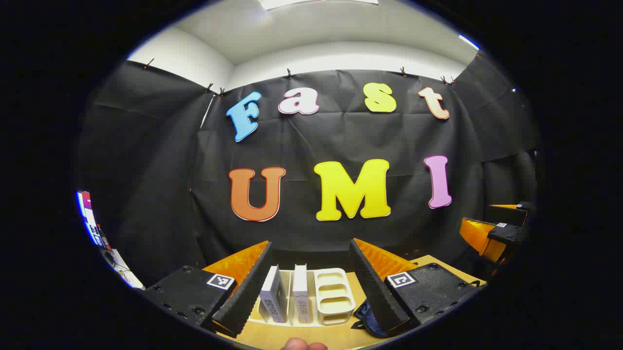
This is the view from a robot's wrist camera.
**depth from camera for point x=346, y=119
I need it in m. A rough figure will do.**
0.63 m from the camera.

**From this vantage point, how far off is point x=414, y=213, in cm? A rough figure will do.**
That's 57 cm.

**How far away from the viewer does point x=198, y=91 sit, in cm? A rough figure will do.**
Looks like 61 cm.

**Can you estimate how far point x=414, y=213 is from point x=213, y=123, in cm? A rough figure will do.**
Best guess: 115 cm.

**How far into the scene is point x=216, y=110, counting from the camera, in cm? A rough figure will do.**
I'd say 71 cm.

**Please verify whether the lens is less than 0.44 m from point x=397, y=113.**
no

